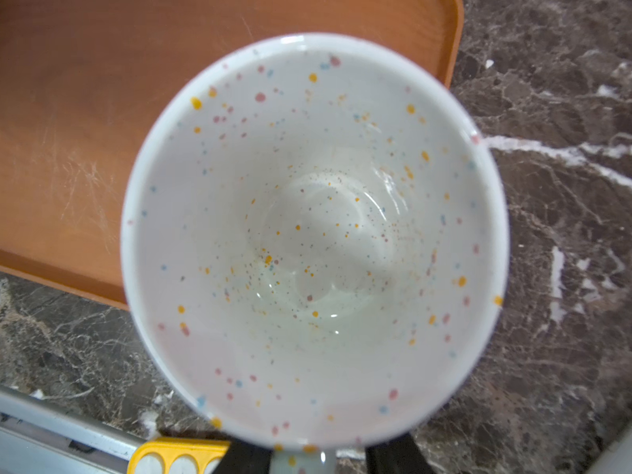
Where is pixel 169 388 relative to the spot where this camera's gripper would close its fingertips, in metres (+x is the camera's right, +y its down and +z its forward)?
(-0.089, 0.035, 0.068)

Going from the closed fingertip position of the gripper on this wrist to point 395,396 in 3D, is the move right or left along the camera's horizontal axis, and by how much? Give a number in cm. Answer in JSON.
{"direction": "right", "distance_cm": 1.8}

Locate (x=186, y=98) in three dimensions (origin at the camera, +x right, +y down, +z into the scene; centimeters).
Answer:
(-3.0, -3.0, 6.2)

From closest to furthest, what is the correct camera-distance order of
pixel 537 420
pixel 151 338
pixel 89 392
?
1. pixel 151 338
2. pixel 537 420
3. pixel 89 392

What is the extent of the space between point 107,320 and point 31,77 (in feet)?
0.512

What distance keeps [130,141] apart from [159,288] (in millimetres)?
143

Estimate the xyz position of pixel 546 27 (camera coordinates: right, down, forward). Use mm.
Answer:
(136, -116, 155)

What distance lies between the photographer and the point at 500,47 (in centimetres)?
15.6

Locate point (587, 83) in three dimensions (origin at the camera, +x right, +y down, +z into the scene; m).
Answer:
(0.157, -0.084, 0.151)

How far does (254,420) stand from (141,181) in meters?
0.059

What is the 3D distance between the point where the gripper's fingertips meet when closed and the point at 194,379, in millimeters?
46

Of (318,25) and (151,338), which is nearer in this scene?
(151,338)

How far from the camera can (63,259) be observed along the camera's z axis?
168 mm

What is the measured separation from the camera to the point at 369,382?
0.072m

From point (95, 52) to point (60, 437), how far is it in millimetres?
227

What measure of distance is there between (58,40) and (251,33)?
127 millimetres

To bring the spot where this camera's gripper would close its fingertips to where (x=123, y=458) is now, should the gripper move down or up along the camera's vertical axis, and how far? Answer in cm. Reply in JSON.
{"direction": "down", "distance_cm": 7.5}

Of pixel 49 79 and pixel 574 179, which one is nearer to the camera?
pixel 574 179

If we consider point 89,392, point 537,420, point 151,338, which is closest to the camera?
point 151,338

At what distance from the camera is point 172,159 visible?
6.7cm

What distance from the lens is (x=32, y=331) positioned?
0.171 m

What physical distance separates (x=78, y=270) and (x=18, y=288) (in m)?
0.046

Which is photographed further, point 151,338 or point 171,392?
point 171,392

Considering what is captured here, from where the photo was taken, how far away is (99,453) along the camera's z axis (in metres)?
0.164

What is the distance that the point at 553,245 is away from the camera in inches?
5.82

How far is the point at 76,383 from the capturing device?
167 millimetres

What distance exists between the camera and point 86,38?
0.175m
